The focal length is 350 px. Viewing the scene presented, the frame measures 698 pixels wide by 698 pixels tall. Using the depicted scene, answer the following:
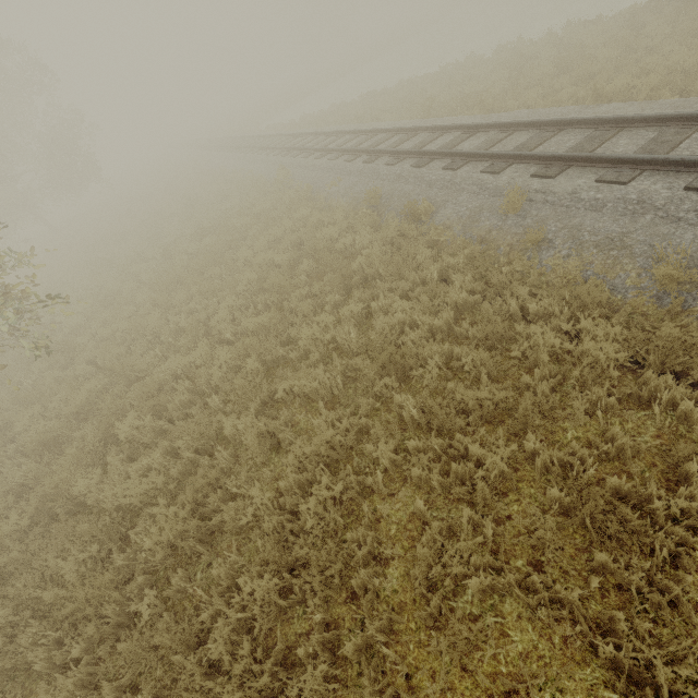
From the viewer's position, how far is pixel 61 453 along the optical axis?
270 inches

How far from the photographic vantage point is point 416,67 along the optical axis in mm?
29219

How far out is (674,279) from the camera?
417 centimetres

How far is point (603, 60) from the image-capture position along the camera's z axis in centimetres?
1032

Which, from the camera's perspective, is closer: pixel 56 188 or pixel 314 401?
pixel 314 401

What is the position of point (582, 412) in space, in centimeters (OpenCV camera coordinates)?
(241, 66, 360)

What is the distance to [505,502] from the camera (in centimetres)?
361

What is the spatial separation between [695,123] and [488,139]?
400 centimetres

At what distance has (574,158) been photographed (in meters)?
6.35

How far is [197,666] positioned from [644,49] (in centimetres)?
1786

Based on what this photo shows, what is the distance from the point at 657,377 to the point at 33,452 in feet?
32.0

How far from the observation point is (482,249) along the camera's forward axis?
250 inches

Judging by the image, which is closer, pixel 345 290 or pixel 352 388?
pixel 352 388

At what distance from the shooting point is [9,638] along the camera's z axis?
4336 mm

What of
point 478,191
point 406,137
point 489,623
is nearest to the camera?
point 489,623

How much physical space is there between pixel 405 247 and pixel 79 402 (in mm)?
7514

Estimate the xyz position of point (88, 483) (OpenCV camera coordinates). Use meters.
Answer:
(-4.09, 2.12, 5.49)

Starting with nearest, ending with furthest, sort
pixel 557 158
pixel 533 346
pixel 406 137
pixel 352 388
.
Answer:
1. pixel 533 346
2. pixel 352 388
3. pixel 557 158
4. pixel 406 137

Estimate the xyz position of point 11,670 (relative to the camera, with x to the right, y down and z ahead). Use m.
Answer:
(-4.06, 3.86, 4.20)

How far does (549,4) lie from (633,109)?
31775 mm

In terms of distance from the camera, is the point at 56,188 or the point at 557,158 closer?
the point at 557,158

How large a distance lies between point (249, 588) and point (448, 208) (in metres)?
7.30
